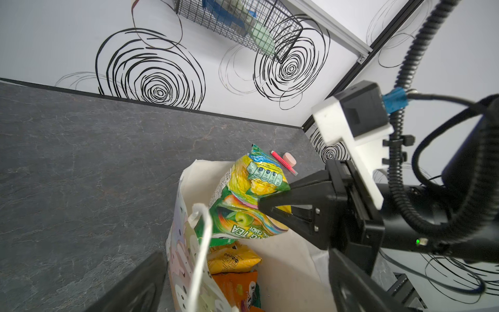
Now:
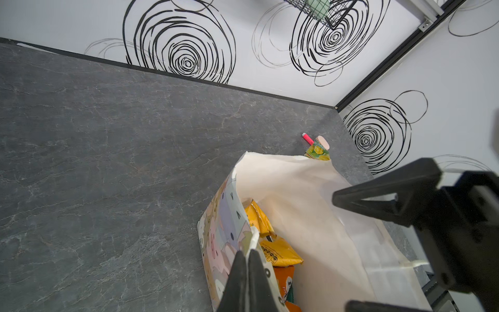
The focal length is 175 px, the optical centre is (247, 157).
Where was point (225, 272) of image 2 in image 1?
[181, 272]
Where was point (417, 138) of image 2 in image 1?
hidden
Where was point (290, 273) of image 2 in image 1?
[254, 278]
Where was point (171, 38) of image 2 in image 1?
[143, 71]
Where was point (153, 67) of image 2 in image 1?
[125, 96]
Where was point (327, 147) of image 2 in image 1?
[294, 163]
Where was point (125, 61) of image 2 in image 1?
[97, 91]
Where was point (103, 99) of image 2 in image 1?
[72, 127]
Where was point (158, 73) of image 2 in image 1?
[130, 102]
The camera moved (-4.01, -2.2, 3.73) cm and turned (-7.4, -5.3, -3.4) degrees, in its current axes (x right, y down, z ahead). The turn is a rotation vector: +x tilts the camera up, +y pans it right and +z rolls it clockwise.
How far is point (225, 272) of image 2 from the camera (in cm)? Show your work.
Same point in image 1: (181, 272)
Lens distortion: small, but non-square pixels can throw off triangulation
Estimated depth ≈ 17.7 cm
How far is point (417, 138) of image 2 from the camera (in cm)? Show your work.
Same point in image 1: hidden, so can't triangulate
Estimated depth ≈ 66.0 cm
